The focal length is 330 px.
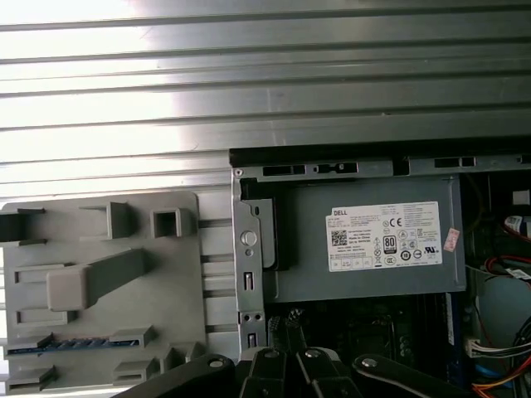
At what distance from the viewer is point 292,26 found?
0.382 metres

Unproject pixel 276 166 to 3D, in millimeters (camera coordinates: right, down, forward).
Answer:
(8, -24, 209)

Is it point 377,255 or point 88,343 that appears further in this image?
point 88,343

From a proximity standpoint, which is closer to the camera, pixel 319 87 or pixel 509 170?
pixel 509 170

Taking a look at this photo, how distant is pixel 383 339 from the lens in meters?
0.353

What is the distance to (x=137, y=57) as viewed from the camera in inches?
14.89

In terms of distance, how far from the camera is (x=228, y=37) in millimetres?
380

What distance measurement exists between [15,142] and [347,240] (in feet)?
1.269

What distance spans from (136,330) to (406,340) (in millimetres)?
294

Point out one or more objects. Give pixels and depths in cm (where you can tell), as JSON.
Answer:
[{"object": "grey holder block", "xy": [109, 249]}, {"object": "power supply", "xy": [365, 249], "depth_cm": 21.9}]

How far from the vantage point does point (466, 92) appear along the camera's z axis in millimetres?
382

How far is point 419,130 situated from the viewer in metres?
0.379

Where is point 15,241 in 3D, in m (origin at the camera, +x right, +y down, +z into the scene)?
(-0.250, 0.038, 0.326)

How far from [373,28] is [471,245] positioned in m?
0.275

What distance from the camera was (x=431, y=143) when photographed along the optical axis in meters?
0.209

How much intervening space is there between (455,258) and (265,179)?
139mm

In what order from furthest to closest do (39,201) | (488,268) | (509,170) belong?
(39,201)
(488,268)
(509,170)

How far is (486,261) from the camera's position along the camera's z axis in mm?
340
